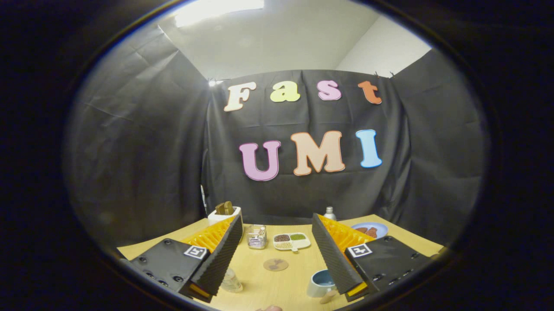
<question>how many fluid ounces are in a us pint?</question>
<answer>there are 16 fluid ounces in a us pint.</answer>
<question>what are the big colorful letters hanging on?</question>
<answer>a black cloth backdrop</answer>
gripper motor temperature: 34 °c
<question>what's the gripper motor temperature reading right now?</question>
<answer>34 °c</answer>
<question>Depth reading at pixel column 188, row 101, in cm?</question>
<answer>76.3</answer>
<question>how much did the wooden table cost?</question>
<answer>i can't tell the price of the table from a photo.</answer>
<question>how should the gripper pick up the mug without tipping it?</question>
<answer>grip it gently and keep it upright</answer>
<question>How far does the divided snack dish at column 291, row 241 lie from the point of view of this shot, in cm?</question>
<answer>52.1</answer>
